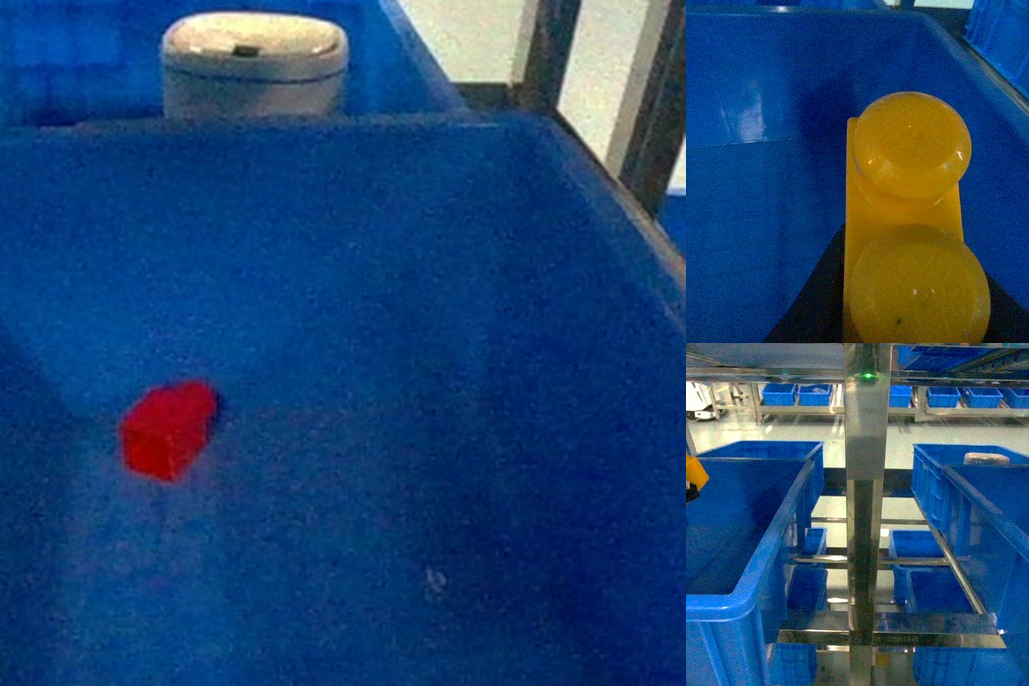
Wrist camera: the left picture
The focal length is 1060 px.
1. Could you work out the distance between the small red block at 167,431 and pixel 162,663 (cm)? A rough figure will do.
14 centimetres
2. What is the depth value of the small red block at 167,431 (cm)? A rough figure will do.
55 centimetres
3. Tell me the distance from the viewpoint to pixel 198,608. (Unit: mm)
489 millimetres
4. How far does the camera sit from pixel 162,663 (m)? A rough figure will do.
0.46 metres
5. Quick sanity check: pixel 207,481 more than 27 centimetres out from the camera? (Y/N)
Y
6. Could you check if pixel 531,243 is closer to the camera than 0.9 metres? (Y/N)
Y
